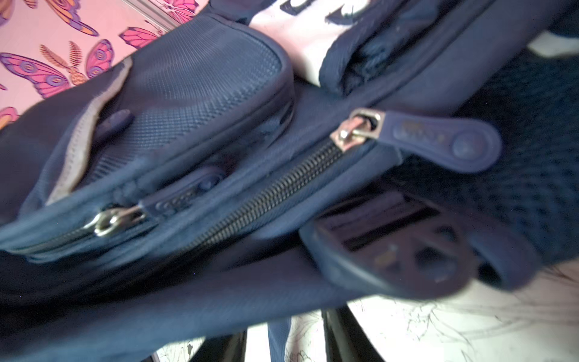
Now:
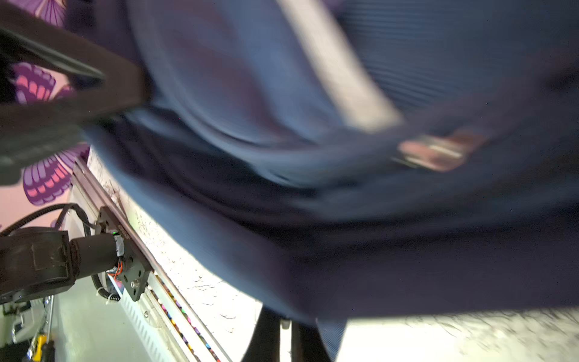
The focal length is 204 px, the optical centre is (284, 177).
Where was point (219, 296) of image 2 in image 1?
out of view
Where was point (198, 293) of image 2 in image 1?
out of view
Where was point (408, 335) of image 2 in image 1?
out of view
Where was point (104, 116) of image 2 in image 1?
moved
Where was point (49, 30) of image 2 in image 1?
moved
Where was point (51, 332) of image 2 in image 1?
out of view
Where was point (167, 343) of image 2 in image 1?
out of view
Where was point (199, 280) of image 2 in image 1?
out of view
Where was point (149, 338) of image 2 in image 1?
out of view
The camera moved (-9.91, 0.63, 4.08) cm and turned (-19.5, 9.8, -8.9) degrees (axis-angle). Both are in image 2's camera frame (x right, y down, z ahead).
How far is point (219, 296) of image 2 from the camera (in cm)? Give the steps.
Match in image 1: out of view, so can't triangulate
Depth ≈ 26.1 cm
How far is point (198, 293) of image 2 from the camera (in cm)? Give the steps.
Match in image 1: out of view, so can't triangulate
Depth ≈ 28.2 cm
